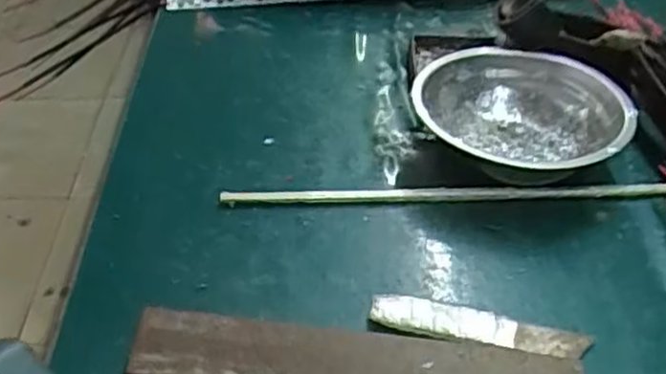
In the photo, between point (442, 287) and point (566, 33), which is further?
point (566, 33)

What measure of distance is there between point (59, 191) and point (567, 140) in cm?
117.0

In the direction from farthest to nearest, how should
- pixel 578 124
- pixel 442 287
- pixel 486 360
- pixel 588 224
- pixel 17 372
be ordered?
1. pixel 578 124
2. pixel 588 224
3. pixel 442 287
4. pixel 486 360
5. pixel 17 372

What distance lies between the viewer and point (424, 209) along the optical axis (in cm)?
41.5

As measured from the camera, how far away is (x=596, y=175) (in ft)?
1.435

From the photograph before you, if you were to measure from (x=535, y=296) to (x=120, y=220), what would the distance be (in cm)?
23.7

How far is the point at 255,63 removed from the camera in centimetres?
51.2

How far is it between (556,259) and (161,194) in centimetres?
23.5

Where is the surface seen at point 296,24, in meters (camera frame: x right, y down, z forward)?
(-0.031, -0.134, 0.577)

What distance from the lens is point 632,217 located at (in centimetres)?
41.6

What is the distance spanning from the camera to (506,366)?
1.013ft

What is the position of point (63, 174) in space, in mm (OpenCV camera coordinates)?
(-572, -27, 1424)

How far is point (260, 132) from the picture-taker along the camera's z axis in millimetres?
457

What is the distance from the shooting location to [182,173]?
436 mm

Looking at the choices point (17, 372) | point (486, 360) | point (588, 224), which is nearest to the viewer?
point (17, 372)

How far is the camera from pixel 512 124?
480 millimetres

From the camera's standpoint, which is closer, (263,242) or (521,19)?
(263,242)

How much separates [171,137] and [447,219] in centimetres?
19.7

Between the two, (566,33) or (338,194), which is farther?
(566,33)

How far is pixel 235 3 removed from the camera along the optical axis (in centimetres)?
59.0

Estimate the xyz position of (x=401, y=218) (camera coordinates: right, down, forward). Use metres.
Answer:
(0.040, 0.019, 0.410)

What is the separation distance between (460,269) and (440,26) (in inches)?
11.36

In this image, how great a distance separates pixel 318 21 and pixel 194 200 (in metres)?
0.229
